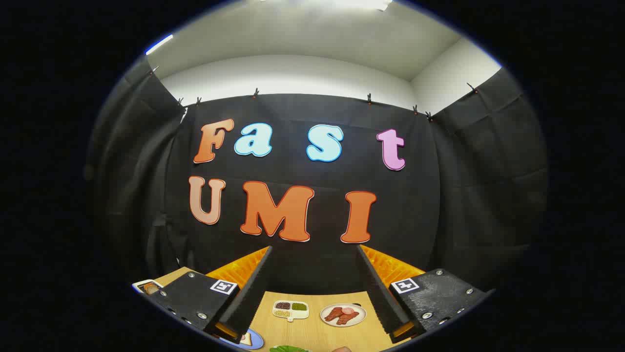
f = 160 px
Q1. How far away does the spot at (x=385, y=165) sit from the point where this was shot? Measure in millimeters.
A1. I'd estimate 784 mm.

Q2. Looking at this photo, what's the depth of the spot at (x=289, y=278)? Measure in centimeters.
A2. 68.5 cm or so.

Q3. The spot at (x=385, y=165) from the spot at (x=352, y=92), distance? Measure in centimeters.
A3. ~121.2 cm

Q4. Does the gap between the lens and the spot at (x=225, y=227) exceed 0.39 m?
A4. Yes.

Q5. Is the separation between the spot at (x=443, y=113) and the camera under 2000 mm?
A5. Yes.

